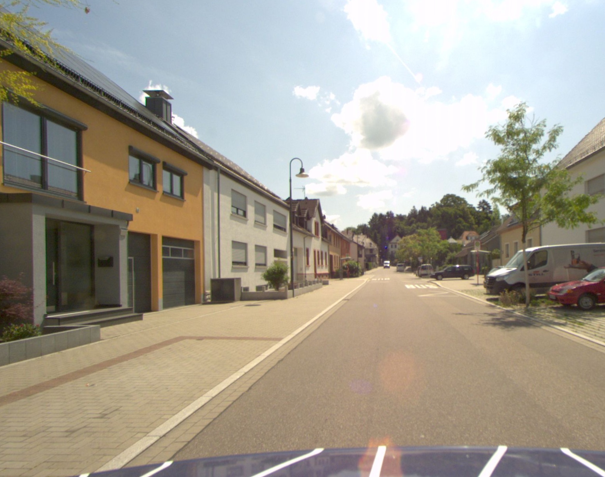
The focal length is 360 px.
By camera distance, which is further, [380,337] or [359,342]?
[380,337]

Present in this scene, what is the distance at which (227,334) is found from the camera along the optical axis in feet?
30.6

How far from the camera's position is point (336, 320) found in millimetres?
11103

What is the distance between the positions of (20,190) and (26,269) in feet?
7.69

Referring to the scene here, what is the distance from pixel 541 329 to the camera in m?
7.97

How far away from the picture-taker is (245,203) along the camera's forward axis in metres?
23.0

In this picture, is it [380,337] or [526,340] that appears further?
[380,337]

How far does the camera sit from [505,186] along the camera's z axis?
10.9m

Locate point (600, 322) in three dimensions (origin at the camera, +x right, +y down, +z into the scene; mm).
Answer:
(8292, 2290, 8199)

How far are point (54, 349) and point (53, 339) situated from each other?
1145mm

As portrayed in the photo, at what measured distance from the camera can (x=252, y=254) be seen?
23409 millimetres

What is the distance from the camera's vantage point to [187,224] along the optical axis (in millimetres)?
16924

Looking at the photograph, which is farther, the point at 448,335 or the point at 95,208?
the point at 95,208

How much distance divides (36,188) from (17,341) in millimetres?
5079

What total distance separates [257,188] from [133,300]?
1197cm

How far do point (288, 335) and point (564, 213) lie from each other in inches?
392

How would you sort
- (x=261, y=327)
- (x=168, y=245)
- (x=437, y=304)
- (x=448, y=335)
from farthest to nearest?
(x=168, y=245)
(x=437, y=304)
(x=261, y=327)
(x=448, y=335)

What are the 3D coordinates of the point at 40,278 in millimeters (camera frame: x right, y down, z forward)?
(-5575, 954, 9386)

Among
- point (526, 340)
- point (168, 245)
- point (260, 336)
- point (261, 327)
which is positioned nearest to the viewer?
point (526, 340)

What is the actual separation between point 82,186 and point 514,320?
13.3 metres

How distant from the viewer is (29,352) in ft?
22.7

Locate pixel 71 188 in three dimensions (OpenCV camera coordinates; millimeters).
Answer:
(-6269, -1316, 12062)

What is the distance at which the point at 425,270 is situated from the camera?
4451 cm
